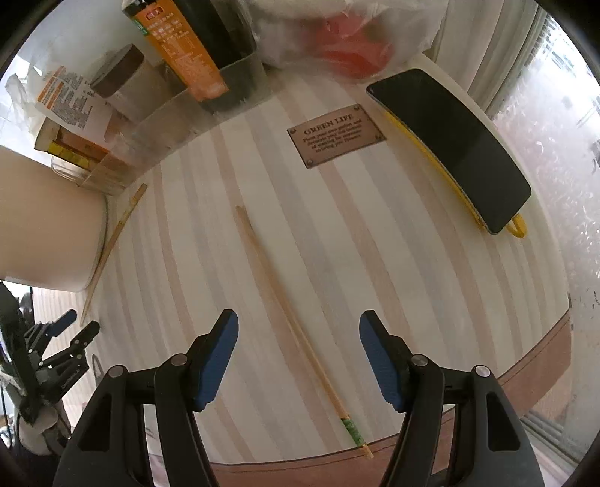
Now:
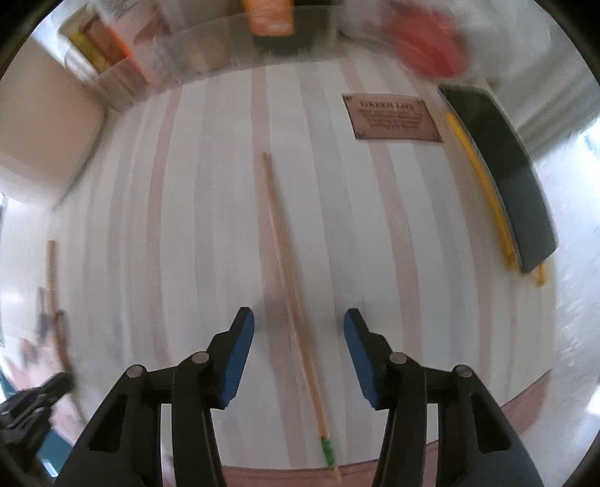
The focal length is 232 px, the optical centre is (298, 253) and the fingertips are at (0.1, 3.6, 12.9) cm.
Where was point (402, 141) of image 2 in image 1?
[347, 154]
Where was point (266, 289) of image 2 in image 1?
[269, 313]
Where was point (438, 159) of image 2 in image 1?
[384, 158]
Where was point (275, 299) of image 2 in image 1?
[276, 318]
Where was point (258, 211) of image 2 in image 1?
[247, 256]
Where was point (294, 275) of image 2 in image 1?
[286, 300]
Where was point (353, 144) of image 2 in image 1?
[306, 174]
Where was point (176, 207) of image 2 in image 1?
[187, 268]
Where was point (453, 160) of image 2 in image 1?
[400, 152]
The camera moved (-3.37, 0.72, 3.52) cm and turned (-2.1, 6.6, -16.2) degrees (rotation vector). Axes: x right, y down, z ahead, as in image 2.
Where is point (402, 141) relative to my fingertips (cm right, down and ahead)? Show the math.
In image 1: (347, 154)
Lens distortion: too large to triangulate
Estimated depth ≈ 14.4 cm
Right of the camera ≈ 7.7 cm
Down from the camera ≈ -8.3 cm
From the fingertips = (right, down, depth) - fingertips = (7.7, -8.3, 14.4) - (0.1, 3.6, 12.9) = (7.6, -11.9, 1.5) cm
Between the fingers? no
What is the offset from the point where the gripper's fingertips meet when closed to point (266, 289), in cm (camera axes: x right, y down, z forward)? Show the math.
In image 1: (269, 313)
Lens distortion: small
Without the rotation = (269, 313) rotated by (2.1, -6.6, 16.2) degrees = (227, 291)
Disparity in x = 227 - 266 = -39 px
Pixels from centre = 227 - 298 = -71 px
Depth = (focal length × move right - pixels from centre × move ahead) / disparity = (232 × (-3.37) - (-71) × 3.52) / (-39) = (-781.84 - (-249.92)) / (-39) = -531.92 / (-39) = 13.6 cm
Right of the camera = (x - centre x) × depth / focal length = (266 - 298) × 13.6 / 232 = -1.9 cm
Down from the camera = (y - centre y) × depth / focal length = (289 - 253) × 13.6 / 232 = 2.1 cm
From the fingertips = (right, down, depth) - fingertips = (-1.9, 2.1, 13.6) - (0.1, 3.6, 12.9) = (-2.0, -1.5, 0.7) cm
Between the fingers? maybe
